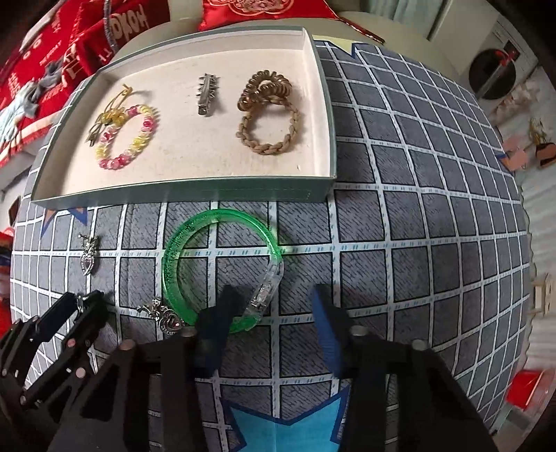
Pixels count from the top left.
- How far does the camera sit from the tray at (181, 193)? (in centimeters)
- It's roughly 11.9 cm from the lens.
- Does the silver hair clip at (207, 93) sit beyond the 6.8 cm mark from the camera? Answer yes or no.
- yes
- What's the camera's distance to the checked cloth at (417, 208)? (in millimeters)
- Close to 130 mm.
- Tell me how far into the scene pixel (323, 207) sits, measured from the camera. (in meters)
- It's roughly 0.131 m from the lens.
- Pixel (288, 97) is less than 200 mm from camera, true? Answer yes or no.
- yes
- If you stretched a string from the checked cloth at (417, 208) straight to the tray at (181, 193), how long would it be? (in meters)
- That's roughly 0.162 m.
